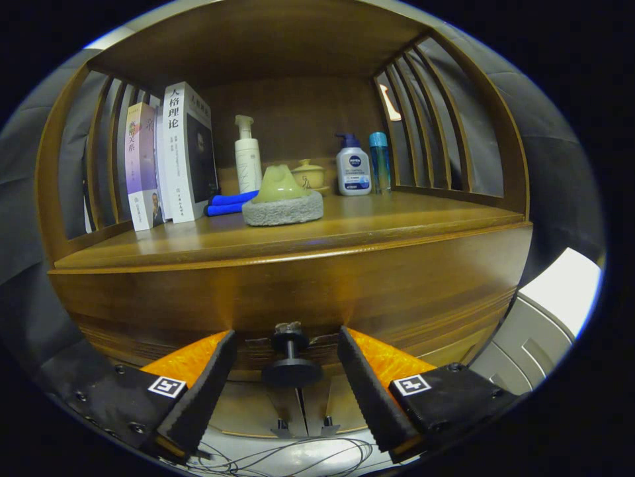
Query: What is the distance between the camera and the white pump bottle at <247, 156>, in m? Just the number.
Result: 0.330
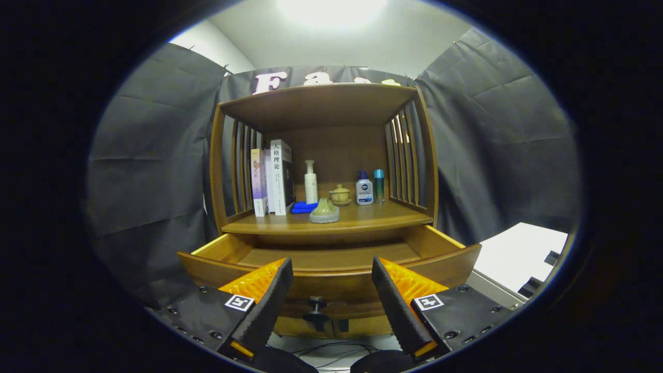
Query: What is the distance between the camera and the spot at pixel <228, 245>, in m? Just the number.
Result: 0.336
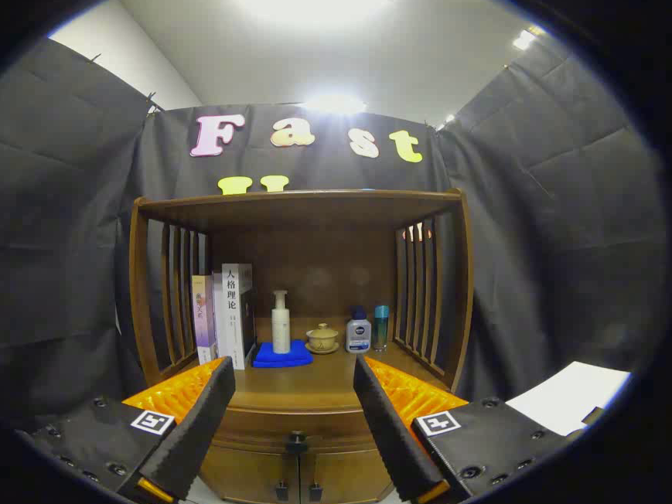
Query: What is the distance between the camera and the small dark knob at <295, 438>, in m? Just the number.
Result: 0.303
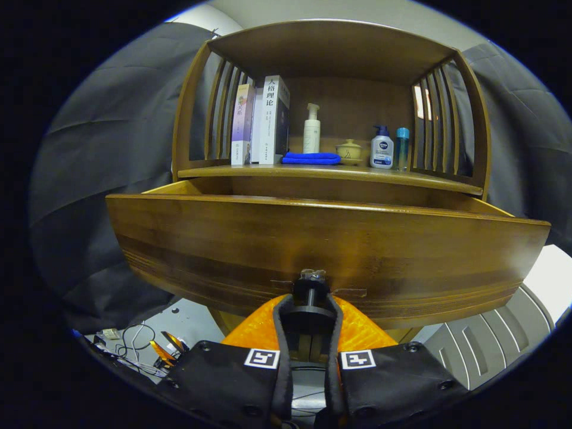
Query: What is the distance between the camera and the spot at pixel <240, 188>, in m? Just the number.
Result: 0.429
